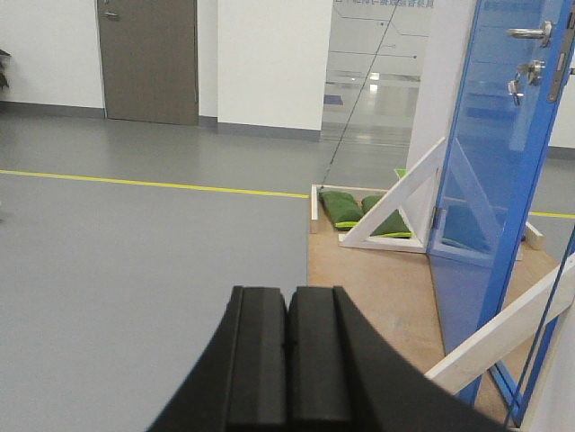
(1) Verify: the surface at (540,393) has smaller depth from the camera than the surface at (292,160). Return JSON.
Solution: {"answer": true}
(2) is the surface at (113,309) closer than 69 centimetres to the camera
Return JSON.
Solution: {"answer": false}
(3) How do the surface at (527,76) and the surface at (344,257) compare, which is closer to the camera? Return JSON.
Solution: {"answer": "surface at (527,76)"}
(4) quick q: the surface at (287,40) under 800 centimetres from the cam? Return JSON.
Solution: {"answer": true}
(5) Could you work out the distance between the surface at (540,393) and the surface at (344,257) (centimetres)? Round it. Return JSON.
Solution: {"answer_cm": 105}
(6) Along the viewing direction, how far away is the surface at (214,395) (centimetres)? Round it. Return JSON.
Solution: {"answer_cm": 8}
